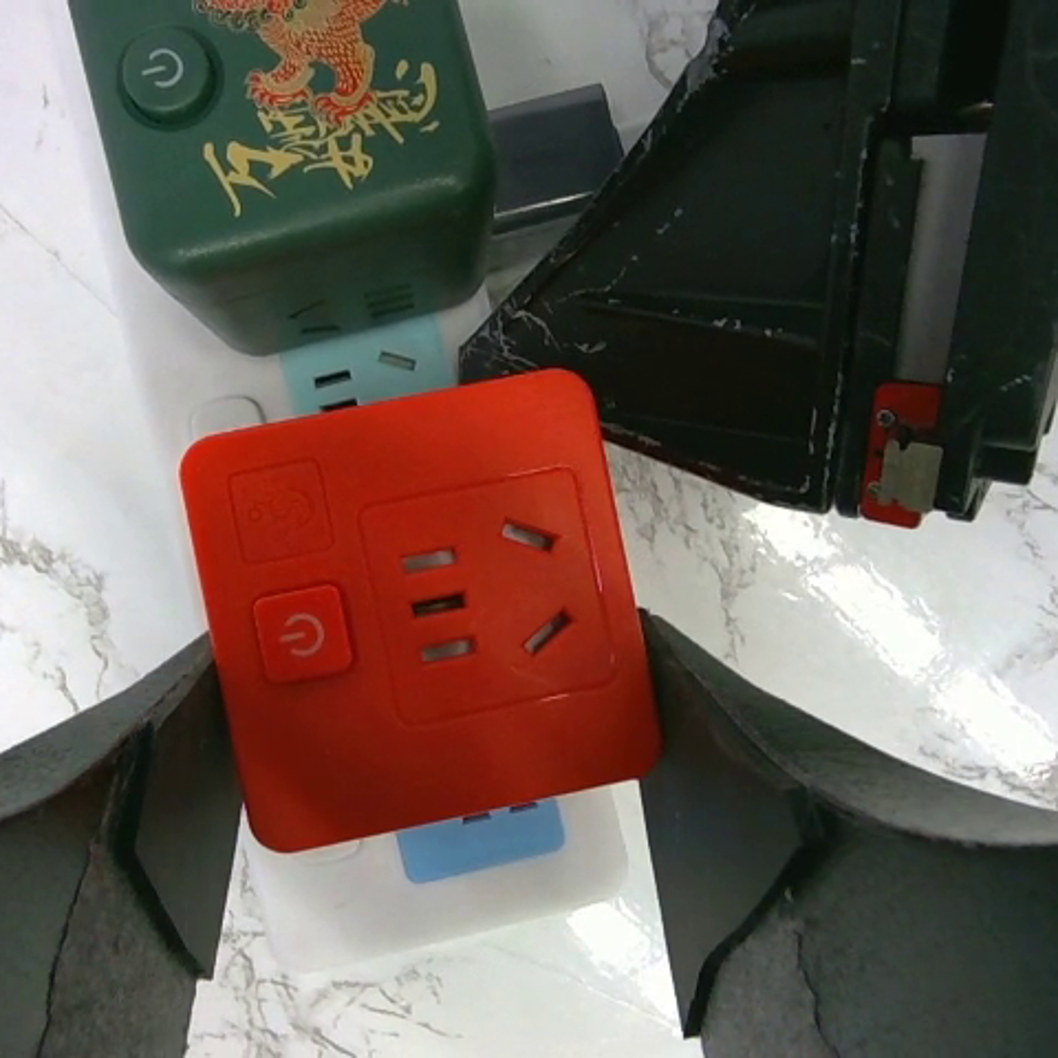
[INFO] range to the gold dragon: 124 mm
[INFO] proximity winner the white power strip vs the red cube plug: the red cube plug
[INFO] direct distance the red cube plug at (x=424, y=598)–the gold dragon at (x=322, y=36): 82 mm
[INFO] the red cube plug grip opening: 57 mm
